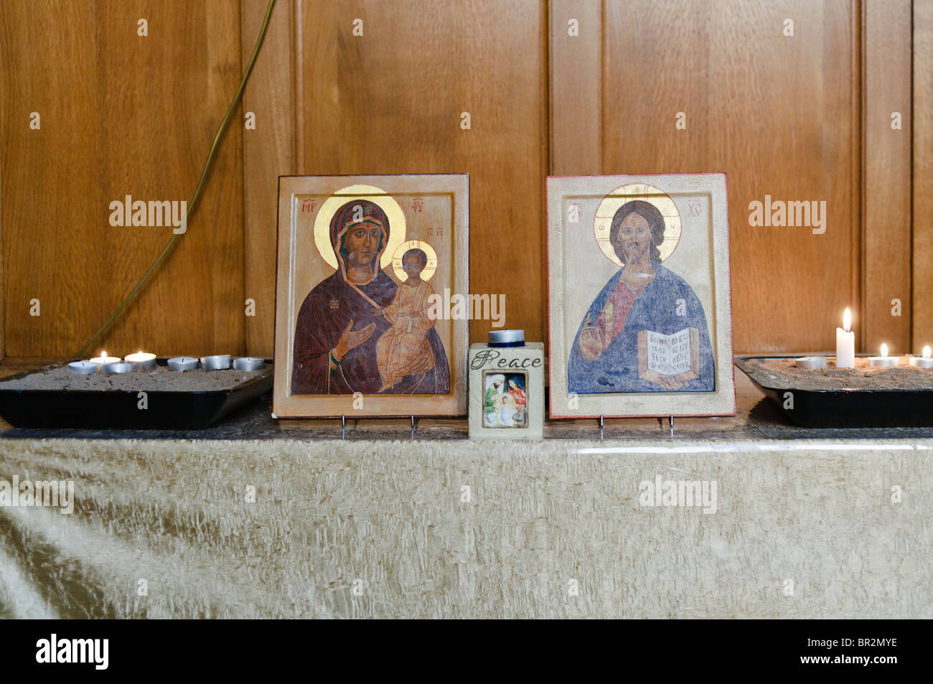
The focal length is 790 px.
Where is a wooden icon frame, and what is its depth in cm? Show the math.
Position in the image: (664, 304)
Opposite edges: (638, 176), (638, 414)
Apparent size = 414 - 176 = 238 px
Physical size ≈ 26.7 cm
Distance = focal length · physical size / apparent size = 790 · 26.7 / 238 = 88.6 cm
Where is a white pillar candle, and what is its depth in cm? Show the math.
Position in the image: (845, 342)
Opposite edges: (845, 367), (846, 307)
Apparent size = √((846 - 845)² + (367 - 307)²) = 60 px
Physical size ≈ 7.4 cm
Distance = focal length · physical size / apparent size = 790 · 7.4 / 60 = 97.4 cm
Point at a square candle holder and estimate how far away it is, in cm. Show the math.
Position in the image: (506, 391)
Opposite edges: (504, 438), (507, 347)
Apparent size = √((507 - 504)² + (438 - 347)²) = 91 px
Physical size ≈ 9.7 cm
Distance = focal length · physical size / apparent size = 790 · 9.7 / 91 = 84.2 cm
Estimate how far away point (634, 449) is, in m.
0.820
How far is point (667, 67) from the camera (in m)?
1.184
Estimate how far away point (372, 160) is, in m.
1.201
